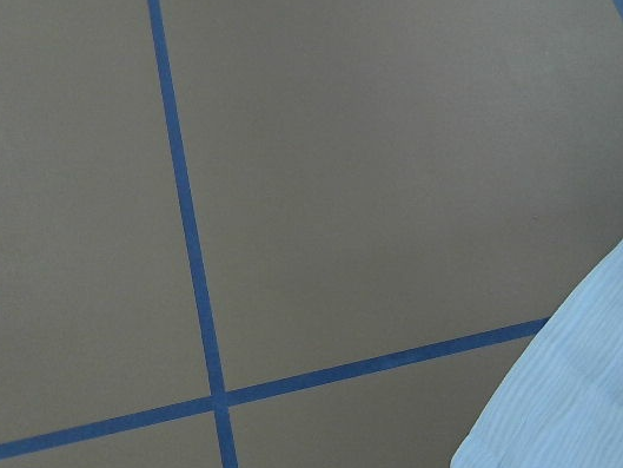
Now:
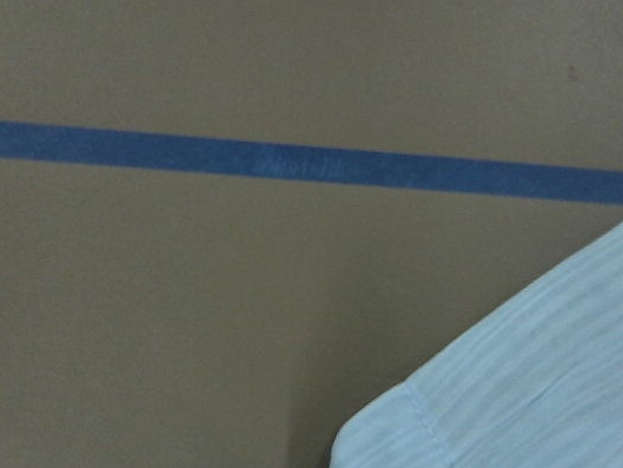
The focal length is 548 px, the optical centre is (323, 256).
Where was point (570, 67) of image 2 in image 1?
[487, 290]
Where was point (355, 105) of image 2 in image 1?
[411, 330]
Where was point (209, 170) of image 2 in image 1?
[365, 373]
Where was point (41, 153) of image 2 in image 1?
[302, 386]
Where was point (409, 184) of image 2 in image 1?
[442, 354]
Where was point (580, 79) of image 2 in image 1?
[492, 293]
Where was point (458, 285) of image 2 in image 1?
[475, 388]
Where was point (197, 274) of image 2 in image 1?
[374, 415]
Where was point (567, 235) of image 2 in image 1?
[510, 355]
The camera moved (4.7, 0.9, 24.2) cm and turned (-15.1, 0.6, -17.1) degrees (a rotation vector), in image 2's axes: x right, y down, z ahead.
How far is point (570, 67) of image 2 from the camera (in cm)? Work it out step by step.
Match in image 1: (487, 290)
Lens distortion: small
With the camera's turn undone = (487, 290) rotated by (15.1, -0.6, 17.1) degrees = (486, 193)
Disparity in y = 193 - 67 = 126 px
Pixels from centre = 193 - 256 = -63 px
Depth = (focal length · move down - pixels from centre · move ahead) / disparity = (548 · 0.9 - (-63) · 24.2) / 126 = (493.2 - (-1524.6)) / 126 = 2017.8 / 126 = 16.0 cm
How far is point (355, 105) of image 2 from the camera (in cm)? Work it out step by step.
Match in image 1: (411, 330)
Lens distortion: small
With the camera's turn undone = (411, 330) rotated by (15.1, -0.6, 17.1) degrees = (401, 209)
Disparity in y = 209 - 105 = 104 px
Pixels from centre = 209 - 256 = -47 px
Depth = (focal length · move down - pixels from centre · move ahead) / disparity = (548 · 0.9 - (-47) · 24.2) / 104 = (493.2 - (-1137.4)) / 104 = 1630.6 / 104 = 15.7 cm
